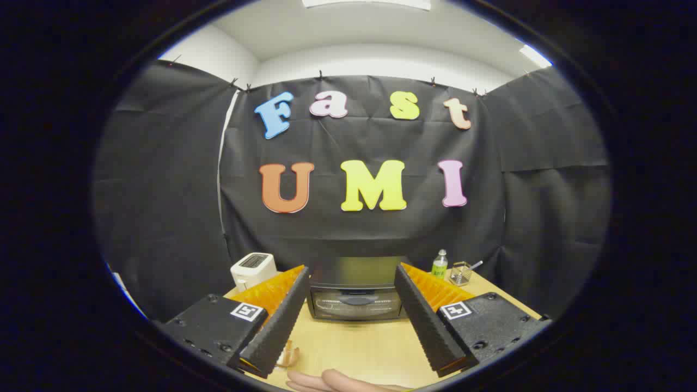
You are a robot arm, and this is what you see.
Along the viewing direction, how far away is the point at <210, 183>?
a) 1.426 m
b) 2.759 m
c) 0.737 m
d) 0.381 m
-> c
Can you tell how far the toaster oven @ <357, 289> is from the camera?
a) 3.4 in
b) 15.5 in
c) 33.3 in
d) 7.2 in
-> b
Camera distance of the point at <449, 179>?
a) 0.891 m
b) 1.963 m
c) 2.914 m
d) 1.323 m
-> a
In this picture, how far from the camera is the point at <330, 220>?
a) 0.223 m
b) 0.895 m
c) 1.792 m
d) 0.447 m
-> b
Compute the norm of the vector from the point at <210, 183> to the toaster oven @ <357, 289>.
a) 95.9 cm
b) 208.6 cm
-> a
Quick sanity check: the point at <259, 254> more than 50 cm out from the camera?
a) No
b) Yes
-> b
